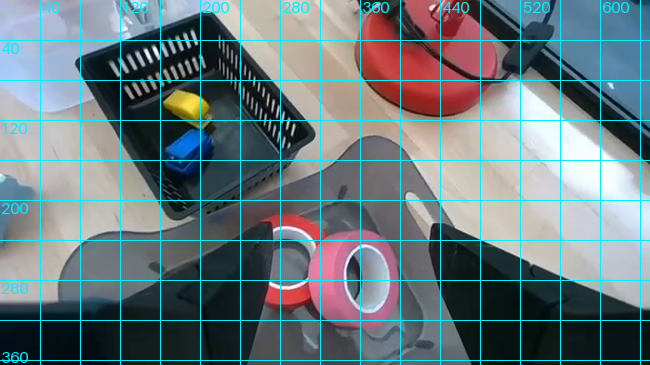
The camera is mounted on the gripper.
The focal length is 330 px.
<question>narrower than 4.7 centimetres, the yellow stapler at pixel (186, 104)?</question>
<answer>Yes.</answer>
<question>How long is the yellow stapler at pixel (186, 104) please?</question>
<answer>Roughly 3.9 centimetres.</answer>
